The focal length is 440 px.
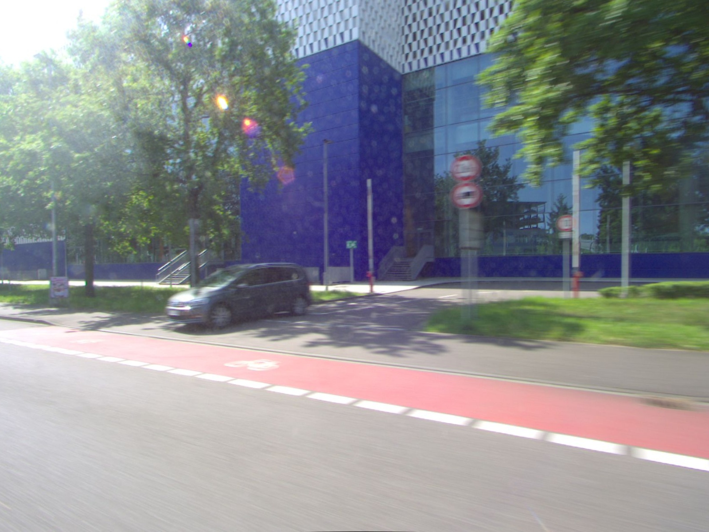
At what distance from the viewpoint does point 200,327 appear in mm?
11863

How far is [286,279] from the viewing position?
1330 cm

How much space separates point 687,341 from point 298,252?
29287 millimetres

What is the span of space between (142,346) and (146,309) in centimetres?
692

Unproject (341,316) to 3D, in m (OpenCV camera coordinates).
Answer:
(-0.40, 1.48, 13.30)

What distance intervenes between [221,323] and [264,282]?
175 cm

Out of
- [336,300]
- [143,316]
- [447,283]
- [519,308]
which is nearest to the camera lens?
[519,308]

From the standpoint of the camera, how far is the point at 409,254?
126ft

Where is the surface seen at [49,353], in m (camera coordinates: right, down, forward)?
(-6.05, 1.67, 8.69)

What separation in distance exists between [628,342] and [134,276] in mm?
49016

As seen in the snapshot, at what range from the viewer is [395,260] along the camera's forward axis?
3603 cm

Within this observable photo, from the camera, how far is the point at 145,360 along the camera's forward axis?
25.8ft

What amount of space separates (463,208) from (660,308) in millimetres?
8542

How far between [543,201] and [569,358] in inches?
1071

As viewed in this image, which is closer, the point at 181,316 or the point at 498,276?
the point at 181,316

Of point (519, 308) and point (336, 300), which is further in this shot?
point (336, 300)

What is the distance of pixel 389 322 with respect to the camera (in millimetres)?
11682

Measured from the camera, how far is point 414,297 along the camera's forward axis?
2156 cm

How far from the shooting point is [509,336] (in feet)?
29.3

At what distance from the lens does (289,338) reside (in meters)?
9.94

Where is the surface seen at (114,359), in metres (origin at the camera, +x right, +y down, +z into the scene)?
(-4.43, 1.66, 8.05)

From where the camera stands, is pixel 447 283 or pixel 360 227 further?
pixel 360 227

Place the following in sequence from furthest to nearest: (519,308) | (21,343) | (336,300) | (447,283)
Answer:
(447,283)
(336,300)
(519,308)
(21,343)
